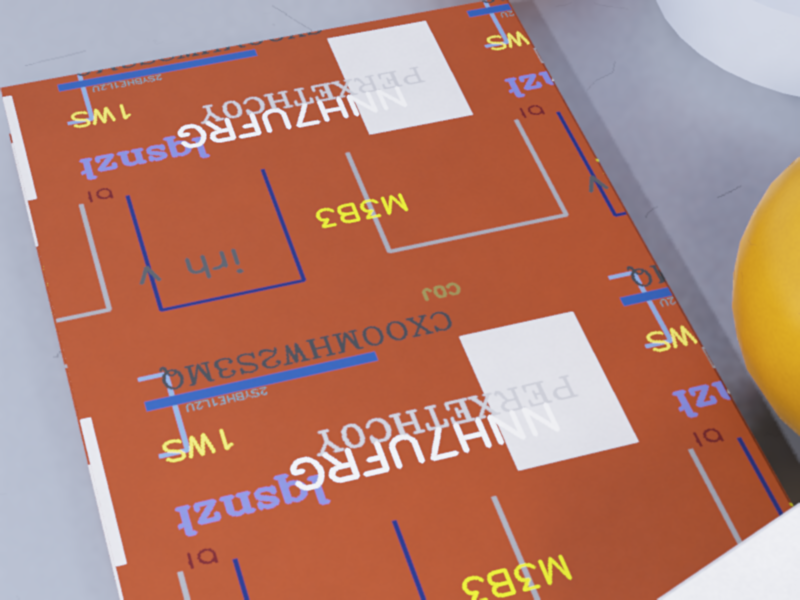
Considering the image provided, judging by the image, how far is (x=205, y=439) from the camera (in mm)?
359

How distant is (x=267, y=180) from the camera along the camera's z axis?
41.1cm

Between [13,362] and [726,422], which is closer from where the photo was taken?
[726,422]

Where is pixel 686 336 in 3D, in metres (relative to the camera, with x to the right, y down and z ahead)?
(0.060, 0.008, 0.380)

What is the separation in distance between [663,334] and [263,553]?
3.88 inches

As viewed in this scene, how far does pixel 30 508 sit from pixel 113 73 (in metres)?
0.12

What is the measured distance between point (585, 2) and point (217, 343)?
0.16 meters

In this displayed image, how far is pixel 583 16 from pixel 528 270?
0.11 m

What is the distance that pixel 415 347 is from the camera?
37.7 cm

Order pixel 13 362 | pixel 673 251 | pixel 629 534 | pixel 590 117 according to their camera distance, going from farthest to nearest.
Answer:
pixel 590 117 > pixel 673 251 > pixel 13 362 > pixel 629 534

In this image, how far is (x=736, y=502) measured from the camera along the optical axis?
0.35 m

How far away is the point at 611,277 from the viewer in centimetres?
39.1

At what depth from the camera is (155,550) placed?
34.1cm

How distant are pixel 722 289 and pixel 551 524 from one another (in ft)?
0.30

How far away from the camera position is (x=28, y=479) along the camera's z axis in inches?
14.61

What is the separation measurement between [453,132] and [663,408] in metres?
0.09

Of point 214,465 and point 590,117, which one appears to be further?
point 590,117

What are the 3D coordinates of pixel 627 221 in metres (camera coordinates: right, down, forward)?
(0.051, -0.017, 0.403)

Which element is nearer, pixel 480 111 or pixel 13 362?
pixel 13 362

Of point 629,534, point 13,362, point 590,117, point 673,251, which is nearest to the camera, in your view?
point 629,534

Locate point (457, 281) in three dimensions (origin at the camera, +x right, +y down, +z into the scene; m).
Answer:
(0.012, -0.004, 0.390)

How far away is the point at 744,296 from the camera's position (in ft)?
1.17

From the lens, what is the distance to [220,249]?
0.40 metres
